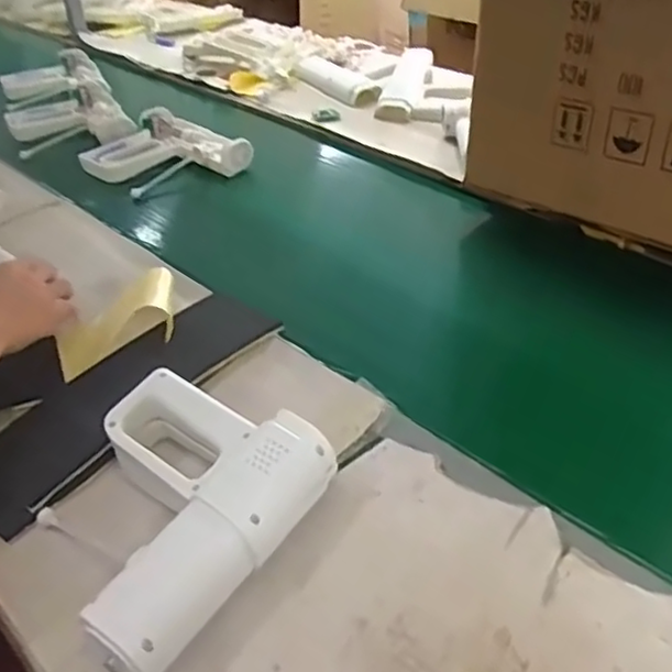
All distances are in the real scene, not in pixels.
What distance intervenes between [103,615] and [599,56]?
693 millimetres

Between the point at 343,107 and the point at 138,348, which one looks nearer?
the point at 138,348

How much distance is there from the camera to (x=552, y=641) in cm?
48.1

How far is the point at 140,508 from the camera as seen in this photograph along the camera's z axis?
23.57 inches

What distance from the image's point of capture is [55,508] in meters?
0.594

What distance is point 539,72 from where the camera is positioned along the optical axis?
2.706ft

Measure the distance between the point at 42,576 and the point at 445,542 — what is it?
29.9 cm

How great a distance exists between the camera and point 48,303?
2.409ft

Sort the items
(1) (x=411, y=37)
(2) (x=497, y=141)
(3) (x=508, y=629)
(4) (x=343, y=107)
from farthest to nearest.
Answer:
(1) (x=411, y=37) → (4) (x=343, y=107) → (2) (x=497, y=141) → (3) (x=508, y=629)

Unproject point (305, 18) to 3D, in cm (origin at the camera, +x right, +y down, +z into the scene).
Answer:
(-9.4, -96.5, 222.5)

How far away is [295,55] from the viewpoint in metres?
1.501

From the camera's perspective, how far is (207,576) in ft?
1.641

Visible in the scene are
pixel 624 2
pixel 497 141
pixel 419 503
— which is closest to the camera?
pixel 419 503

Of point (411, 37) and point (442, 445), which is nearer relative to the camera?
point (442, 445)

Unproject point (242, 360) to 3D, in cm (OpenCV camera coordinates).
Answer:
(-9.4, 2.4, 74.1)

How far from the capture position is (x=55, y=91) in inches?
55.06

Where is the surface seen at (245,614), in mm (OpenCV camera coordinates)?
(-62, 192, 511)

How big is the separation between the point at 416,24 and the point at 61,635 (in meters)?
2.371

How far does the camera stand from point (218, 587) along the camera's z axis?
506 millimetres

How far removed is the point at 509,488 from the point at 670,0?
0.481 meters

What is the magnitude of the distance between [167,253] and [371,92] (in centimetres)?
50.3

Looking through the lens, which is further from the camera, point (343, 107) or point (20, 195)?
point (343, 107)

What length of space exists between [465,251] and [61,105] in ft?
2.706
